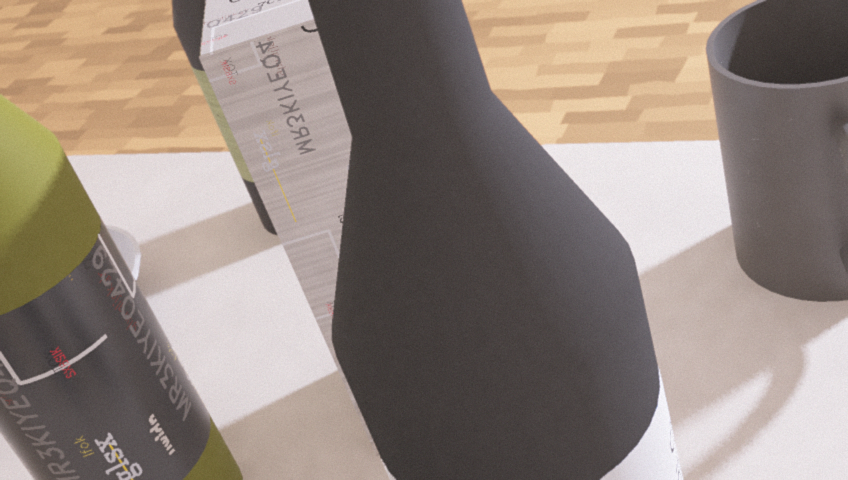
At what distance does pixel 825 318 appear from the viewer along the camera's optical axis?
489mm

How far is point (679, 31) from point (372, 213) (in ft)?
6.355

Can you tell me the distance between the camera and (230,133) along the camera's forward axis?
629 mm

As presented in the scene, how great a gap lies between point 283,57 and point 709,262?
0.837 ft

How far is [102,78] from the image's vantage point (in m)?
2.684

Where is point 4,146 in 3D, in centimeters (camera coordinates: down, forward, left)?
(-3.2, 38.2, 14.5)

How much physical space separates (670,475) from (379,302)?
0.097 meters

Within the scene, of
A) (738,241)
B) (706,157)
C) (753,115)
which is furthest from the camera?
(706,157)

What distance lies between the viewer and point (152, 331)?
447 millimetres

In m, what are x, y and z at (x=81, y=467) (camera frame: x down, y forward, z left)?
(0.090, 0.437, 0.135)

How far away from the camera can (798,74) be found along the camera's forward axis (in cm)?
52.2

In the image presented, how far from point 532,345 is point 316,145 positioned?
0.190 metres

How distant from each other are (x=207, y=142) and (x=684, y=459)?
190.5 centimetres

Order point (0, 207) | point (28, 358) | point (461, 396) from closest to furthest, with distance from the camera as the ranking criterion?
point (461, 396), point (0, 207), point (28, 358)

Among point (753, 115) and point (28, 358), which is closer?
point (28, 358)

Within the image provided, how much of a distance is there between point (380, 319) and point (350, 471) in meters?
0.268

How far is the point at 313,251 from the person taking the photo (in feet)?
1.417

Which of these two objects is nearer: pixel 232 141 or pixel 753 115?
pixel 753 115

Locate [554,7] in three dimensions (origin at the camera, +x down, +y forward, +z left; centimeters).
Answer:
(-48.4, 230.0, -27.2)

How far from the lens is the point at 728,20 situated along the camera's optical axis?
493mm

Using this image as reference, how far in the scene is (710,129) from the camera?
1785mm

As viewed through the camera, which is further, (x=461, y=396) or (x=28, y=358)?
(x=28, y=358)

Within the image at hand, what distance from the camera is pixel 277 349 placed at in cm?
58.1
